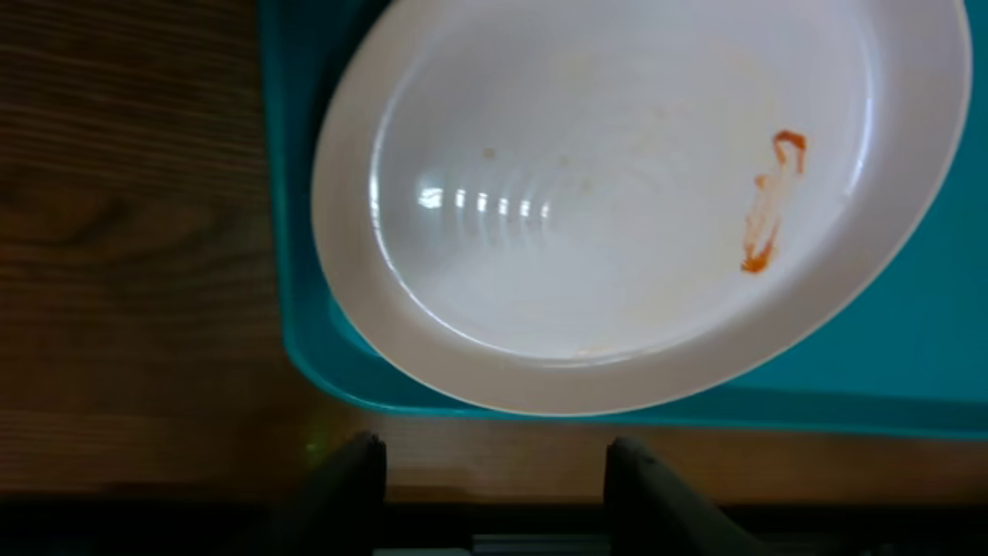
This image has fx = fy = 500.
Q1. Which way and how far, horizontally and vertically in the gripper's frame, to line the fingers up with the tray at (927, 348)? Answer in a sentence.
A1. The gripper should go 213 mm to the right and 66 mm down.

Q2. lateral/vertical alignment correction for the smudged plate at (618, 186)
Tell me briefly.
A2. Roughly 40 mm to the right and 28 mm up.

